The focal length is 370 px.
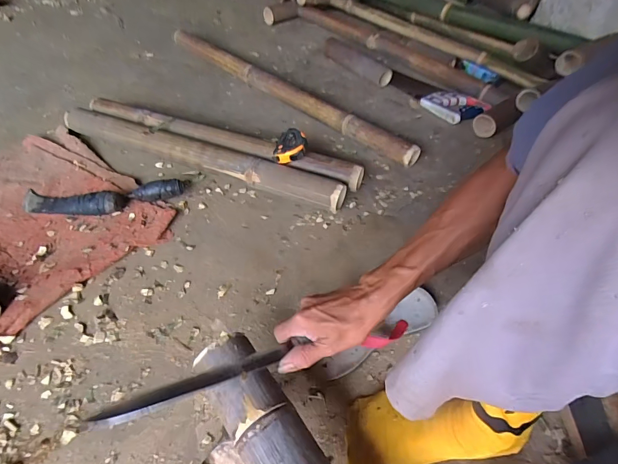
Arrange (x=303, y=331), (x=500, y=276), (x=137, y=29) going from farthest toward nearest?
(x=137, y=29), (x=303, y=331), (x=500, y=276)

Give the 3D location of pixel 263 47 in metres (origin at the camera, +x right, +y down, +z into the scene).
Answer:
(-0.139, -0.564, 1.141)

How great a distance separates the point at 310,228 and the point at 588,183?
543 mm

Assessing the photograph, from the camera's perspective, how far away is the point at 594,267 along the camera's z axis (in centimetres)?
18.0

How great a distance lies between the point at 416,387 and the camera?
286mm

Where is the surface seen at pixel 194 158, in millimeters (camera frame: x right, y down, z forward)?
(-230, -147, 741)

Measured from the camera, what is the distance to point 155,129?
2.624 feet

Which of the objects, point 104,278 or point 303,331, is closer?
point 303,331

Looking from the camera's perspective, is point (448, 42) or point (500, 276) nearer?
point (500, 276)

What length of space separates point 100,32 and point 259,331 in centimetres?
118.3

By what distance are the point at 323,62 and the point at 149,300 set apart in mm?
820

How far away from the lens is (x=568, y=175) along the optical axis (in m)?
0.17

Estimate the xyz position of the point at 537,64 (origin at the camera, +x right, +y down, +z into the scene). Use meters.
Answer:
(0.515, -0.379, 0.849)

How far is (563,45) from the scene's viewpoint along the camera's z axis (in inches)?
33.35

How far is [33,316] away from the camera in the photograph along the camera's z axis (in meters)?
0.55

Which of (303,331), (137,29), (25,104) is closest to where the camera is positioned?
(303,331)

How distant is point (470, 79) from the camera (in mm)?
978

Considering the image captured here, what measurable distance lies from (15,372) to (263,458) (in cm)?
38.5

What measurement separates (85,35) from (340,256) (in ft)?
3.77

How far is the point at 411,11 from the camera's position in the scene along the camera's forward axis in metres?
1.08

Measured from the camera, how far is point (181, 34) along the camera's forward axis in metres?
1.08

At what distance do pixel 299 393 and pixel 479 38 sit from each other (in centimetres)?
92.0
